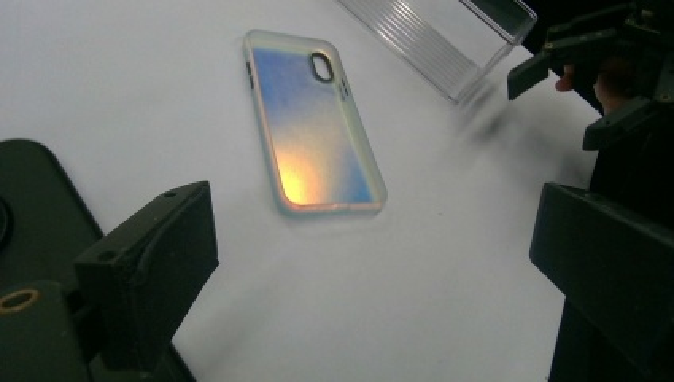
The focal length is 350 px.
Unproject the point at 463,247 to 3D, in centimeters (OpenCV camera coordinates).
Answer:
(8.9, 3.9, 24.2)

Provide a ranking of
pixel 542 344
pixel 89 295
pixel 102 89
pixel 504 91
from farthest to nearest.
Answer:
pixel 504 91, pixel 542 344, pixel 102 89, pixel 89 295

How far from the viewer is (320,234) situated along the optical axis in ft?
0.656

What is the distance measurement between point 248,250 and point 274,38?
6.84 inches

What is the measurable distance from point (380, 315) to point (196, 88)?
0.176 m

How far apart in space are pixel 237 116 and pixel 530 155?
0.281m

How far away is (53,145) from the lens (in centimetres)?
16.4

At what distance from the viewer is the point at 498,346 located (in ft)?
0.700

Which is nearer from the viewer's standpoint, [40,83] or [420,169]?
[40,83]

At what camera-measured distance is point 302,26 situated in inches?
11.43

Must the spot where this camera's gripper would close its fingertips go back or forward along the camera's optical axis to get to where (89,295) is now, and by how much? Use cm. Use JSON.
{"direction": "back", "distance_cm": 5.2}

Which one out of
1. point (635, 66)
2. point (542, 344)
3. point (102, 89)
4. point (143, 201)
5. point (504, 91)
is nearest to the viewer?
point (143, 201)

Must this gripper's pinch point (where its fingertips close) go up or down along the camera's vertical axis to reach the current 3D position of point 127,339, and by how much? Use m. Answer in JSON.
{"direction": "down", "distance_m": 0.025}

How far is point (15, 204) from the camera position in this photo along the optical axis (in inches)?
5.40

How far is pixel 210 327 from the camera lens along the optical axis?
153 millimetres

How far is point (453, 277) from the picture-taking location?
0.738 feet

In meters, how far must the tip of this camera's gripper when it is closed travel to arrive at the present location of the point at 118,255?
0.071

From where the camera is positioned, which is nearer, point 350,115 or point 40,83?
point 40,83

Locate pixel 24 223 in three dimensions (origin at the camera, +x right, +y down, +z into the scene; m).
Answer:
(-0.124, 0.013, 0.135)

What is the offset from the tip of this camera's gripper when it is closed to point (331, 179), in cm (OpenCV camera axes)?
(-1.3, -1.0, 11.1)

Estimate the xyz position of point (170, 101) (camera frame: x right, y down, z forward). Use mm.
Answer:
(-98, -53, 203)

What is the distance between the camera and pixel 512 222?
0.912 feet

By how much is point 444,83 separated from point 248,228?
247 millimetres

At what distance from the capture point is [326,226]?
0.204 meters

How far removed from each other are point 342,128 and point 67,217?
16.8 cm

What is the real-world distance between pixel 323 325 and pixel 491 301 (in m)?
0.123

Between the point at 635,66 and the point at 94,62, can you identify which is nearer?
the point at 94,62
